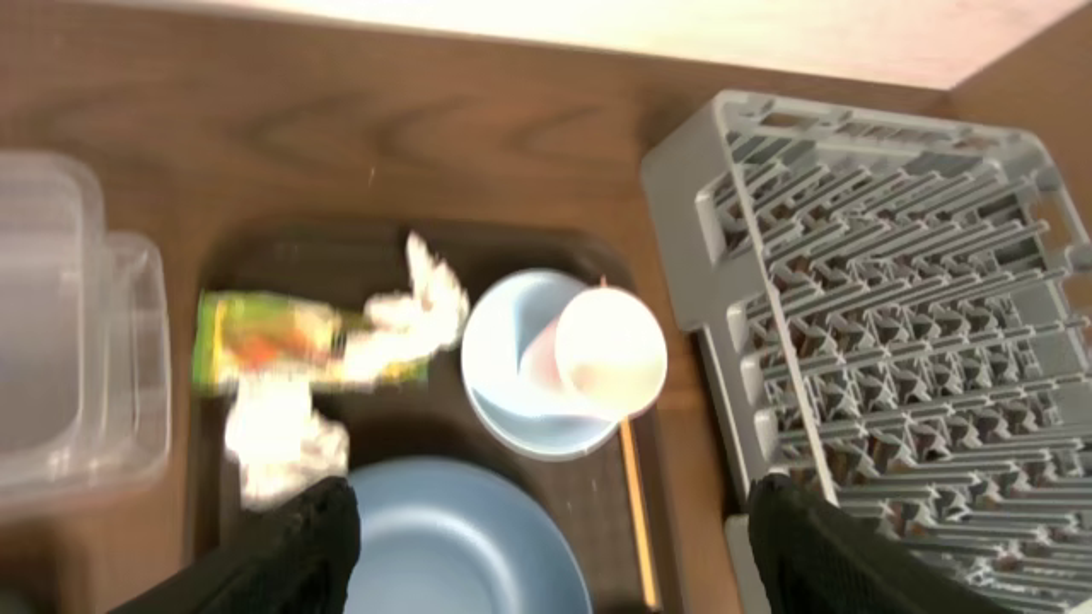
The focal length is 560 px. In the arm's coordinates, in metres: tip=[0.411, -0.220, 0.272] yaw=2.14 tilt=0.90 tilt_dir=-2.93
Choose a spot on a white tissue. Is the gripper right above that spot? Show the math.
White tissue: pixel (285, 444)
Going straight down, the gripper lands at: (358, 512)
Error right in the image ~ -0.046 m
Error up in the image ~ 0.035 m
Image right, in the arm's axes = (cos(yaw), sin(yaw)) = (cos(2.14), sin(2.14)) = (-0.539, 0.842)
Image up, in the arm's axes = (-sin(yaw), cos(yaw)) = (-0.842, -0.539)
Move = error right * image right + error up * image up = -0.046 * (-0.539, 0.842) + 0.035 * (-0.842, -0.539) = (-0.005, -0.058) m
Target = tip + move = (0.411, -0.220) + (-0.005, -0.058) = (0.406, -0.278) m
Length of the move = sqrt((-0.005)**2 + (-0.058)**2) = 0.058 m
Lined up (within 0.02 m)? 0.058 >= 0.02, so no
